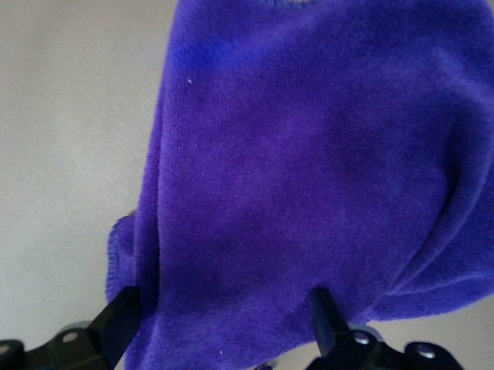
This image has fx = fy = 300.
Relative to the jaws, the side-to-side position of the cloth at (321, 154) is 4.3 cm right.
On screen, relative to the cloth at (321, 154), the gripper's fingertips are lower.
